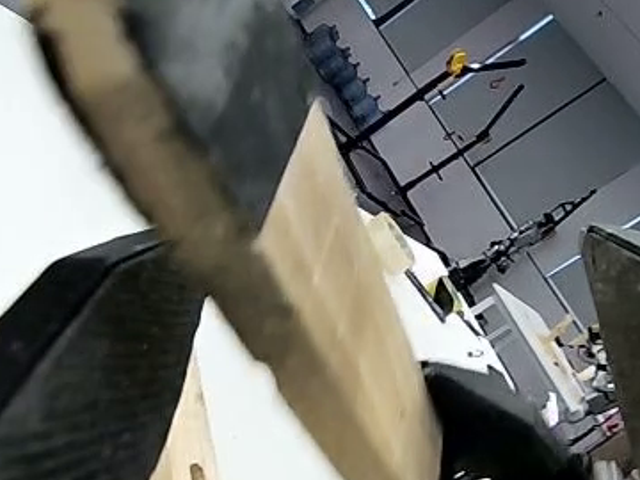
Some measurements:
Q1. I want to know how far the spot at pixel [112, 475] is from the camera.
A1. 7.3 cm

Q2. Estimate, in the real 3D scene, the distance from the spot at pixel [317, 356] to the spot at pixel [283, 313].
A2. 1.0 cm

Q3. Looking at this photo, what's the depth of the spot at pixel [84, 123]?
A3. 6.0 cm

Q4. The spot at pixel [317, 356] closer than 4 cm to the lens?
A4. no

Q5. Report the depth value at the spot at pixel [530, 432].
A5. 14.8 cm

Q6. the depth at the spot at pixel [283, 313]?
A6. 7.6 cm

